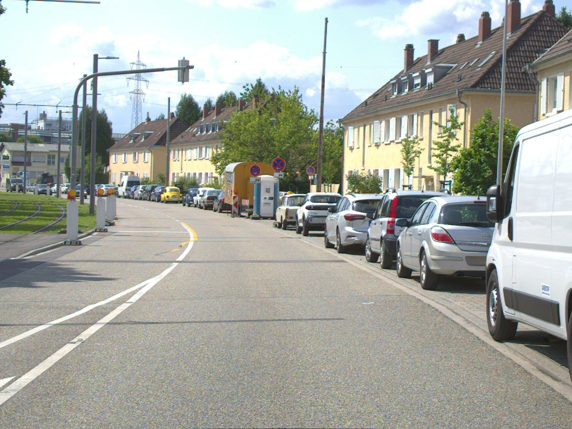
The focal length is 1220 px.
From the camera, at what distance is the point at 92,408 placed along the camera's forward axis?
823cm

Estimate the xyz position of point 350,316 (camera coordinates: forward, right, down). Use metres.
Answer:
(14.33, 0.75, 1.18)

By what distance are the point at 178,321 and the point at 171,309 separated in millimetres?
1377

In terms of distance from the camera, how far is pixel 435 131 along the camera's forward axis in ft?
211

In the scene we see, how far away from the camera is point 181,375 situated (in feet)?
32.2

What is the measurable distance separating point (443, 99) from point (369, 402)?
54.7m

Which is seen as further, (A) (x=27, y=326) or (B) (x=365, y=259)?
(B) (x=365, y=259)

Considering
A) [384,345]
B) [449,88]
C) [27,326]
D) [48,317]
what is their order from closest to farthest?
[384,345], [27,326], [48,317], [449,88]

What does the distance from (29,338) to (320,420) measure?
16.1ft

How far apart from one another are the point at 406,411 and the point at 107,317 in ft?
20.7

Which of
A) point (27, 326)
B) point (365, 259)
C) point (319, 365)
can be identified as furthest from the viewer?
point (365, 259)

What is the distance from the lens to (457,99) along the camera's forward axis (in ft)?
198

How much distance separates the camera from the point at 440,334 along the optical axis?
41.5ft

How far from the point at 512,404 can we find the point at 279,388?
68.9 inches

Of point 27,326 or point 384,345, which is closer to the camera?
point 384,345

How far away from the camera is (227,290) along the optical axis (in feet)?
59.3

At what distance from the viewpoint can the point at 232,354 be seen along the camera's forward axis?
11.0m

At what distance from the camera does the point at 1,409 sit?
8184 millimetres

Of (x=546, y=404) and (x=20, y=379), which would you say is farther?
(x=20, y=379)

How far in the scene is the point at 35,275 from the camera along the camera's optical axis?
2063 centimetres

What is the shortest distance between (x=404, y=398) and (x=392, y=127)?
6545cm

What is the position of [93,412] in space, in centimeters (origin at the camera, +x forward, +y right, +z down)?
(824, -130, 133)

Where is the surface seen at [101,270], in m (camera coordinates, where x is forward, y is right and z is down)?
(22.00, -3.32, 1.01)
